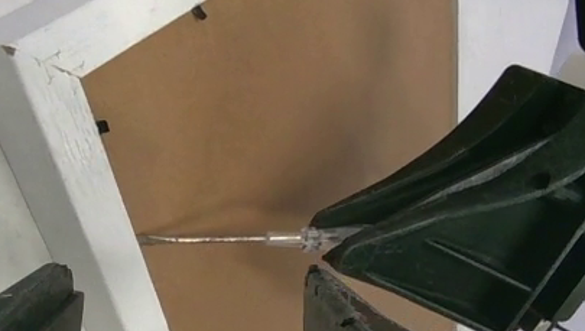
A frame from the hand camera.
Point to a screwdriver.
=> (237, 240)
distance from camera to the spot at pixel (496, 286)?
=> About 0.260 m.
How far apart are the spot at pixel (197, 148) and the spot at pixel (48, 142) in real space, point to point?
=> About 0.072 m.
